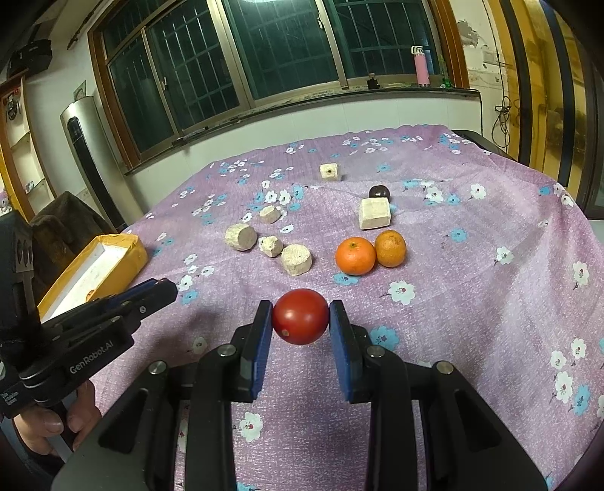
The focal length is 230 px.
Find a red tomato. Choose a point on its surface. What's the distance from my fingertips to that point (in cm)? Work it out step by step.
Where the fingertips would meet: at (301, 312), depth: about 12.9 cm
Red tomato: at (301, 314), depth: about 10.9 cm
Forward = object depth - fingertip depth = 10.9 - 12.9 = -2.0 cm
Right of the fingertips: about 0.0 cm
Down from the fingertips: about -0.5 cm
Distance = sqrt(forward^2 + right^2 + down^2) = sqrt((-2.0)^2 + 0.0^2 + (-0.5)^2) = 2.1 cm
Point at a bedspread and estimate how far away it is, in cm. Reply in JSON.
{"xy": [495, 290], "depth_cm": 13.8}
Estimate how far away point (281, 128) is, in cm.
123.1
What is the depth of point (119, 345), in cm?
9.1
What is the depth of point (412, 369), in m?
0.07
